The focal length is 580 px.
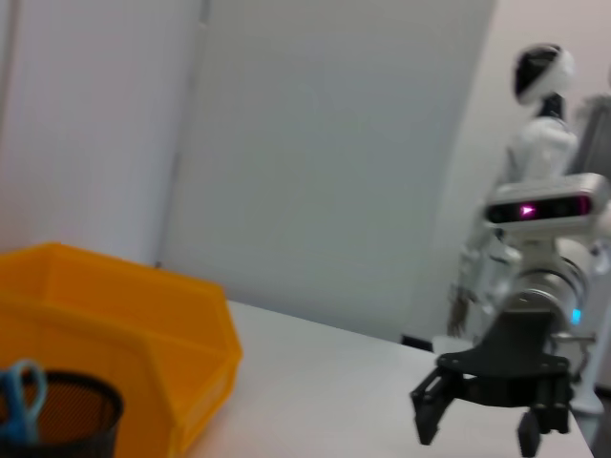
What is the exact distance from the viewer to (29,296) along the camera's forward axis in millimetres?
556

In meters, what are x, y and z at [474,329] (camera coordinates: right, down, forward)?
(0.721, 0.406, 2.410)

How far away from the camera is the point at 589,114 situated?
1.88 metres

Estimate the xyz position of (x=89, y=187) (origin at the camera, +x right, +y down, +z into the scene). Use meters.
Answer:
(-0.239, -0.050, 0.667)

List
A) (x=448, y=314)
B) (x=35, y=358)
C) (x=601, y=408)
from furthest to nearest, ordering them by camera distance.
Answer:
(x=448, y=314) → (x=601, y=408) → (x=35, y=358)

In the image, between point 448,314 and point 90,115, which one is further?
point 448,314

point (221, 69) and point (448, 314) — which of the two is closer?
point (221, 69)

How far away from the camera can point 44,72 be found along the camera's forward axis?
539 millimetres

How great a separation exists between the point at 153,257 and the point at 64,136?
1.102 feet

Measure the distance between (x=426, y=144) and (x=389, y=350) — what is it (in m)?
0.29

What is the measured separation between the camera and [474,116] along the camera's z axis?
2.50 metres

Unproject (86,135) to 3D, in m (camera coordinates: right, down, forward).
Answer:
(-0.230, -0.104, 0.633)

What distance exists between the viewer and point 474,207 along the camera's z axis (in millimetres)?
2542

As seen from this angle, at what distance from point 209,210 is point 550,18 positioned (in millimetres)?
2079

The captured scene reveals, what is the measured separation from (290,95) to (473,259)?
1.69 m

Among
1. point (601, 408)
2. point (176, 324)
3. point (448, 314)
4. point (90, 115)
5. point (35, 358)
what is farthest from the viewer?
point (448, 314)

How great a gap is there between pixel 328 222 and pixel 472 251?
1.63 metres

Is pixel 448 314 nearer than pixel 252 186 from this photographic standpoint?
No

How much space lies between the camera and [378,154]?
0.83 metres

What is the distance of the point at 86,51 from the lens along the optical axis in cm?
59.2

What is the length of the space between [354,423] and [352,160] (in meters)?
0.39

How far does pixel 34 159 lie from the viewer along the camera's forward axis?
0.56 meters

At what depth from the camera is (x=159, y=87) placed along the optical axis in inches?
30.59
